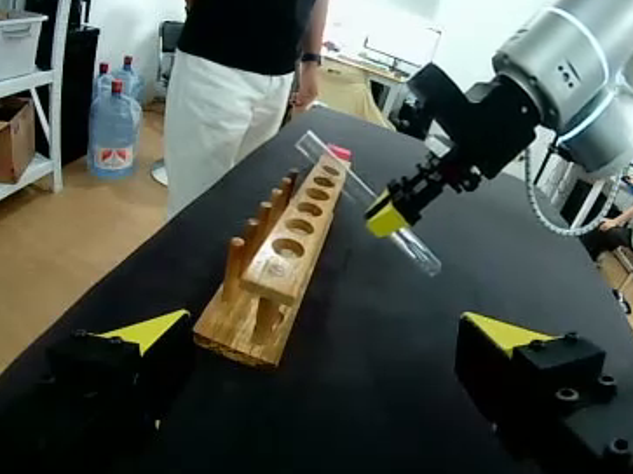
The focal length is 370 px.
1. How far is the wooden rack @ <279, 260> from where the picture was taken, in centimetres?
The camera is separated from the wooden rack @ <279, 260> by 24.3cm.
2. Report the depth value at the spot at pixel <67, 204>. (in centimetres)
The z-distance from the camera to the spot at pixel <67, 204> is 139.9cm.
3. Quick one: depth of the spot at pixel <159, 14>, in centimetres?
Seen from the camera, the spot at pixel <159, 14> lies at a depth of 208.9cm.
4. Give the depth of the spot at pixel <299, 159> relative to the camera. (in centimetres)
In camera coordinates, the spot at pixel <299, 159> has a depth of 61.2cm.
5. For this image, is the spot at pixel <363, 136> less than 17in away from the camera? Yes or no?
no
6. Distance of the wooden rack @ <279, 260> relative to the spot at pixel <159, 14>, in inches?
The distance of the spot at pixel <159, 14> from the wooden rack @ <279, 260> is about 104.7in.
